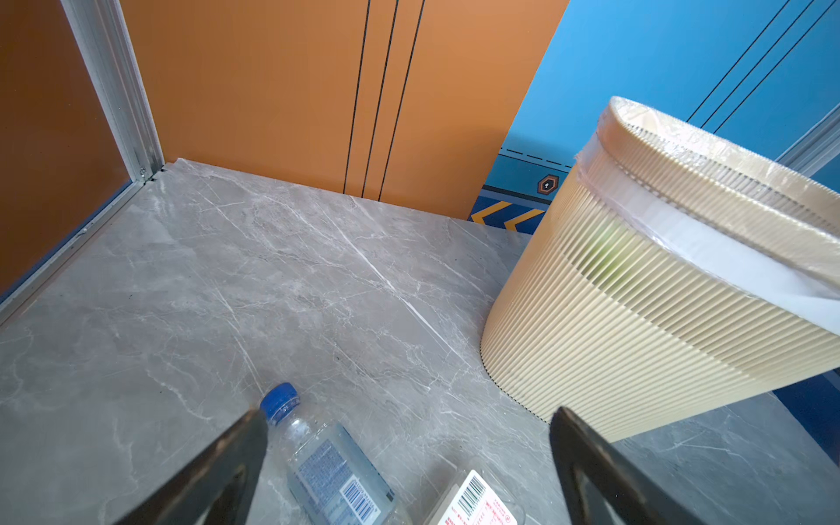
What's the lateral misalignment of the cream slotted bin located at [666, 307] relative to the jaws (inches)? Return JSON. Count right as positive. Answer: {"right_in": 8}
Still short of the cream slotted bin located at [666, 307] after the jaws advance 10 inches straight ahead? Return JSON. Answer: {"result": false}
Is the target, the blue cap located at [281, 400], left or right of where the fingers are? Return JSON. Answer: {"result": "left"}
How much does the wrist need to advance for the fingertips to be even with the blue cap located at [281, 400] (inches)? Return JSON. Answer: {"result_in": 5}
